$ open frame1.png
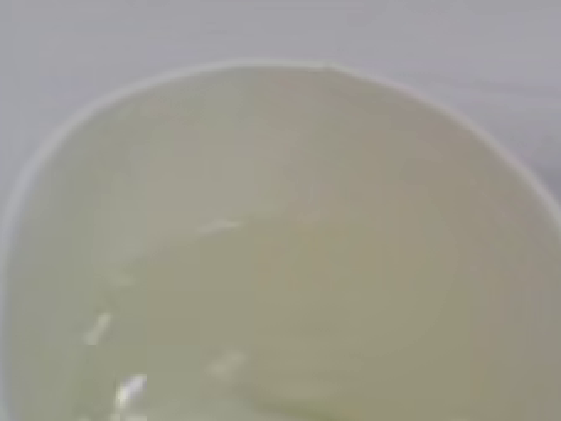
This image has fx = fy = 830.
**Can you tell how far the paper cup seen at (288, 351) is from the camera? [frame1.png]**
approx. 13.9 centimetres

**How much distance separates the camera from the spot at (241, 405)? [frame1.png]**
approx. 14.2 centimetres

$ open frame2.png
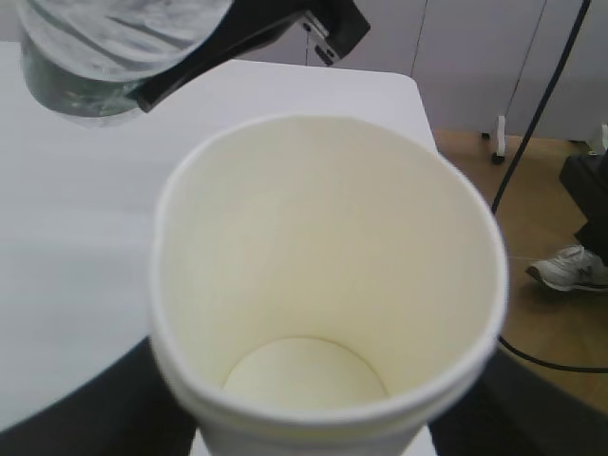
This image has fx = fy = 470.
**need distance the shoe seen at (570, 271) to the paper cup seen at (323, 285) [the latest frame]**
approx. 155.1 centimetres

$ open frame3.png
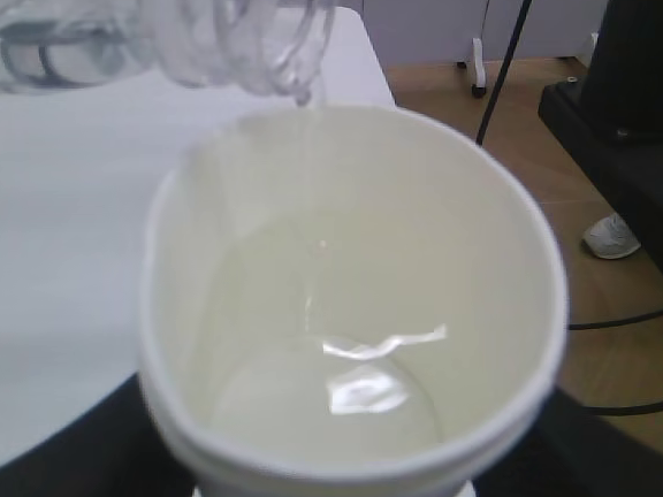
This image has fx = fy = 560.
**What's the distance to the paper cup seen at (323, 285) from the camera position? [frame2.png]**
approx. 13.4 centimetres

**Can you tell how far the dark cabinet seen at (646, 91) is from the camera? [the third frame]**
approx. 34.2 centimetres

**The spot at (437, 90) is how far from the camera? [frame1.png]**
approx. 54.2 centimetres

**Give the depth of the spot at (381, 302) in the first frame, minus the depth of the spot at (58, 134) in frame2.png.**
-33.0 centimetres

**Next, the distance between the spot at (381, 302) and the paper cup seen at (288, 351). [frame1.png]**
approx. 2.0 centimetres

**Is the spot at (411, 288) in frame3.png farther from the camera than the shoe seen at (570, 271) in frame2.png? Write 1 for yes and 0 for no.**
0

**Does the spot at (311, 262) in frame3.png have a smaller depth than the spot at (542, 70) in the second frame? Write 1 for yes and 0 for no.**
1

